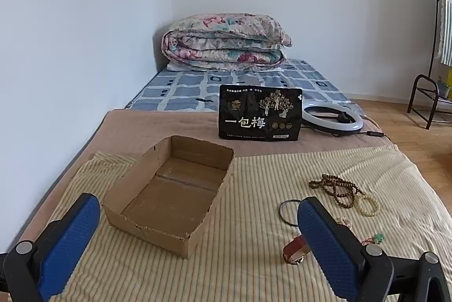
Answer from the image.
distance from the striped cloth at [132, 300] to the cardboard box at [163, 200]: 8.5 in
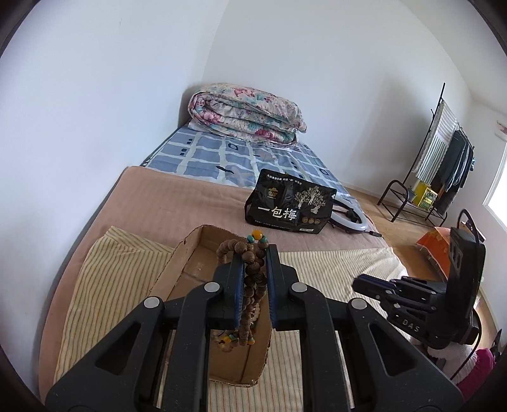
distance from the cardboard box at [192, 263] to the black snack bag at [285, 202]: 11.1 in
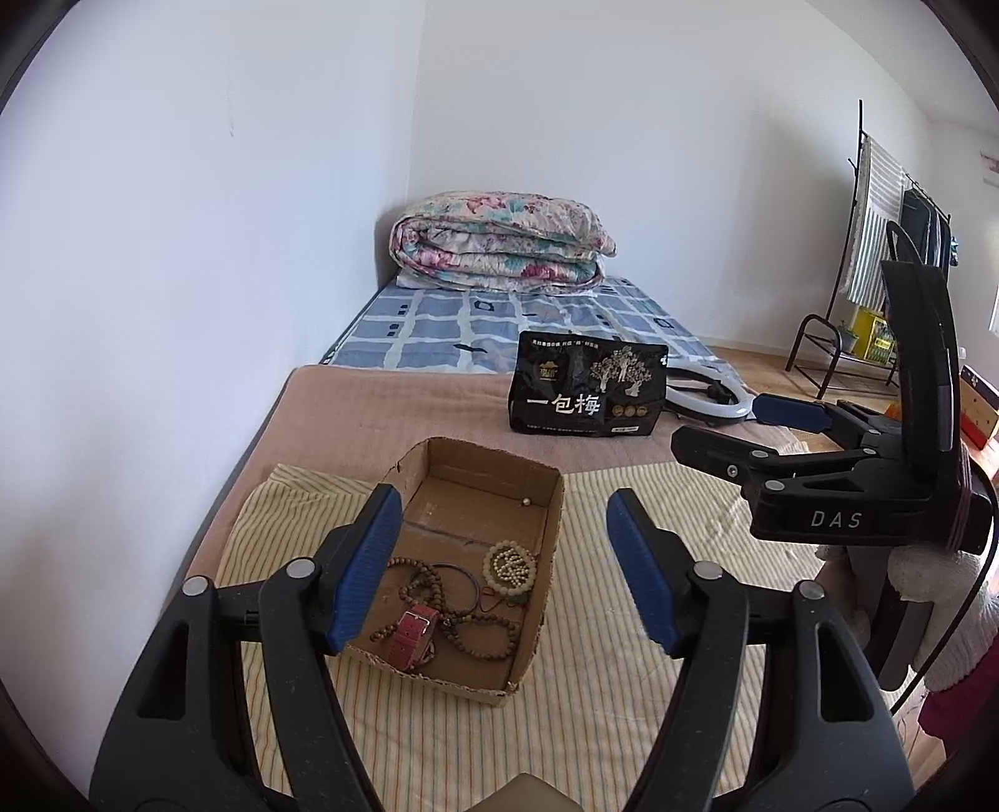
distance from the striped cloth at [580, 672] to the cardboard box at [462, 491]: 9.7 in
